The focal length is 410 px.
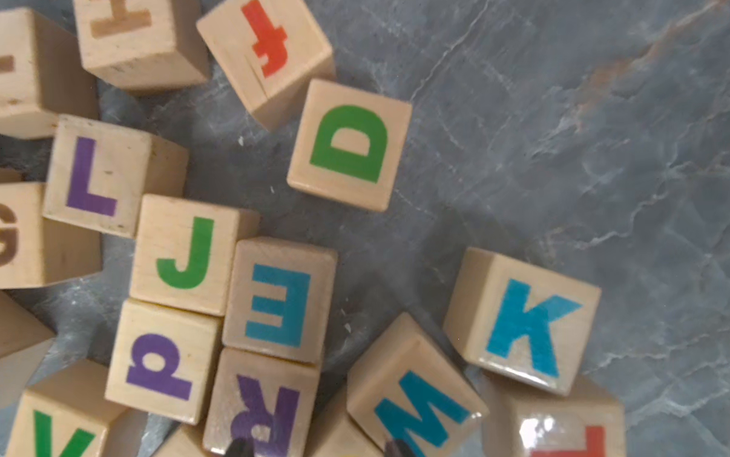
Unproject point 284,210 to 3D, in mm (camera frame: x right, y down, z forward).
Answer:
(-29, -6, 143)

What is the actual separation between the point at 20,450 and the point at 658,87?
231 mm

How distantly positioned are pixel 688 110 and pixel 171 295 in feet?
0.576

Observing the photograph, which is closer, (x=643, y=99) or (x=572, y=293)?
(x=572, y=293)

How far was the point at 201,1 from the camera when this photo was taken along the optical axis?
0.460 feet

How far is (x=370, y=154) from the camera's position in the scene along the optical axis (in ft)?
0.376

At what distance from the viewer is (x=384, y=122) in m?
0.115

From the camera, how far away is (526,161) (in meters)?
0.146

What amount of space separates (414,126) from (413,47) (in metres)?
0.026

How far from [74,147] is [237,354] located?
0.074 m

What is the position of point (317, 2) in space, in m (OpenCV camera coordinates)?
(-0.017, -0.074, 0.141)

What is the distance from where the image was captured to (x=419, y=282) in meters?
0.146

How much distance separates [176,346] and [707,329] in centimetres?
17.3

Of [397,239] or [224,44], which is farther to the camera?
[397,239]

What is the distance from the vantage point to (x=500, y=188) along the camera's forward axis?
146 mm

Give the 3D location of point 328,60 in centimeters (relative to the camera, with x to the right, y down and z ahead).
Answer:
(-1.1, -4.5, 11.6)

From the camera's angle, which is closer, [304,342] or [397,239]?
[304,342]

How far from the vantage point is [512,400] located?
121mm

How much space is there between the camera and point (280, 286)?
0.377 feet

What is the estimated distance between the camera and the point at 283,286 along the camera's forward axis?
115mm
